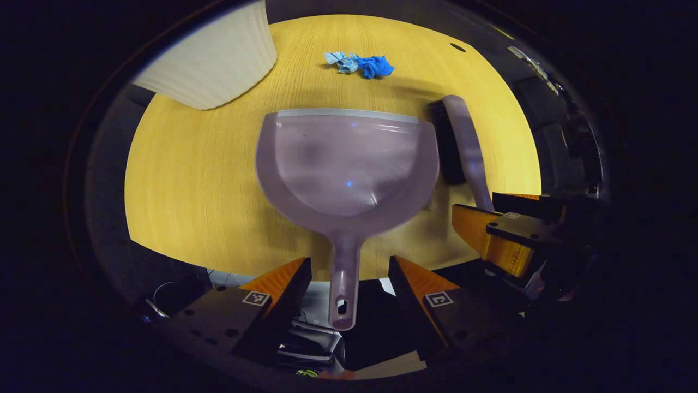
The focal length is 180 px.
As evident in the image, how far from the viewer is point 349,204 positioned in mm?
194

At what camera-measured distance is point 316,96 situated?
19.1 cm

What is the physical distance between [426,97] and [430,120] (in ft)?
0.158

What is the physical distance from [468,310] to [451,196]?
203mm

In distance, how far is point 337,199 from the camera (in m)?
0.193

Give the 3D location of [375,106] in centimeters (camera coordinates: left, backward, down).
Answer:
(-3.6, -20.1, -14.1)

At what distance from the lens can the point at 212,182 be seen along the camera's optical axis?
0.608ft

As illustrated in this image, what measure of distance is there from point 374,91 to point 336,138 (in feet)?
0.353

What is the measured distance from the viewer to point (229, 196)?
7.45 inches

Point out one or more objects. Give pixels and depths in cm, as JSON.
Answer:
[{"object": "dustpan", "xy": [349, 169], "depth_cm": 19.2}]

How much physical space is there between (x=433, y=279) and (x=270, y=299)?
104mm

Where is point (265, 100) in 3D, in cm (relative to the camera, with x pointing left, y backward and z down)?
(11.4, -18.3, -15.3)

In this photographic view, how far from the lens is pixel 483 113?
218 mm

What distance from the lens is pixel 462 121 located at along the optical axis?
0.159m

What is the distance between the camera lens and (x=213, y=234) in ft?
0.626
